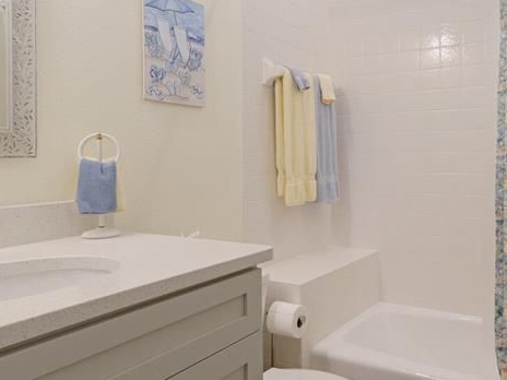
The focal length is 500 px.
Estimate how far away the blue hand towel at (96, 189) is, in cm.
136.4
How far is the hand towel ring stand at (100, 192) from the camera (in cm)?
141.9
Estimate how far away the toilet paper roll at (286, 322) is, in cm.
181.3
